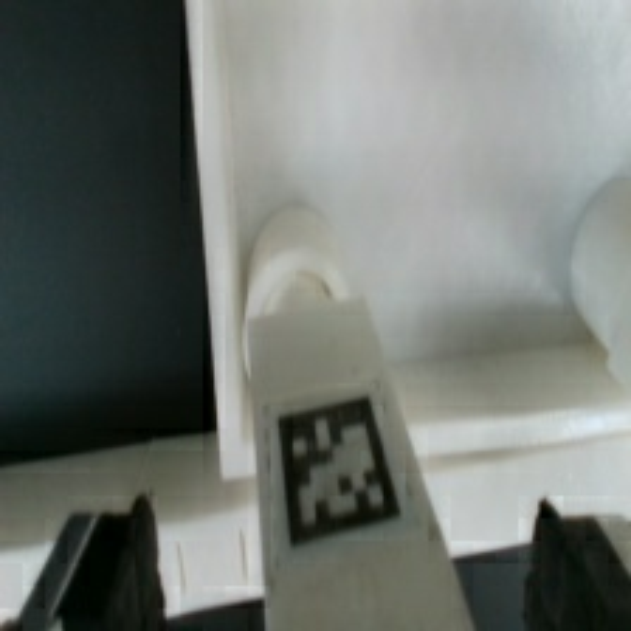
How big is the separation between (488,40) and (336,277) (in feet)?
0.213

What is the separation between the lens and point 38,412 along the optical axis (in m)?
0.157

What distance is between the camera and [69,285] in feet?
0.488

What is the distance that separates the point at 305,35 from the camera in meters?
0.136

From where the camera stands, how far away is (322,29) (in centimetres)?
13.6

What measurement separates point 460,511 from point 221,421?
79mm

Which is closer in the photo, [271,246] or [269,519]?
[269,519]

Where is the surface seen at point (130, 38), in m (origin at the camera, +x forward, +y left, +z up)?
(0.134, 0.057, 0.046)

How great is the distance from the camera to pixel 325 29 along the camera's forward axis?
0.136m

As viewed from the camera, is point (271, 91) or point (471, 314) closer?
point (271, 91)

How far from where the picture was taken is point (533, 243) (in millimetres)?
157

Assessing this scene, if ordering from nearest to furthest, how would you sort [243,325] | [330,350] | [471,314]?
[330,350] → [243,325] → [471,314]

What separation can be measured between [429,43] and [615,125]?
0.067 m

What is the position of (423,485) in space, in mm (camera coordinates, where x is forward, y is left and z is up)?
(80, -19, -18)

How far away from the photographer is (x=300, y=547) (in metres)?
0.075

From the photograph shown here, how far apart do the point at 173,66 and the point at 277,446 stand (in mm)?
84

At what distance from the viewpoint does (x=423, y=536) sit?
0.246 ft

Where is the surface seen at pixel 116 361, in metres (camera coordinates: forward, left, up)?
(0.156, 0.071, -0.010)

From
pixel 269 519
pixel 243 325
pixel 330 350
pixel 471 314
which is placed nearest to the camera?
pixel 269 519

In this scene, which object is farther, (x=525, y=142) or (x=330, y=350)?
(x=525, y=142)

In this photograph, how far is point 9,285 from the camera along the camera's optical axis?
0.147 meters

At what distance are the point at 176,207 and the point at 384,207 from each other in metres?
0.069

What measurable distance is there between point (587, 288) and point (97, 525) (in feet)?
0.503
